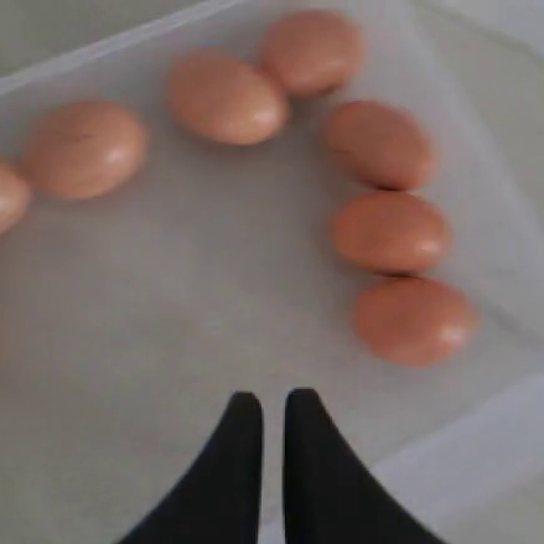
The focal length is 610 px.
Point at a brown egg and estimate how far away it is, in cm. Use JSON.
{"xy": [87, 148], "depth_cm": 27.6}
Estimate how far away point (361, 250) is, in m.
0.292
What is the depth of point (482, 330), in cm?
34.3
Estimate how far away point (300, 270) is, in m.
0.329
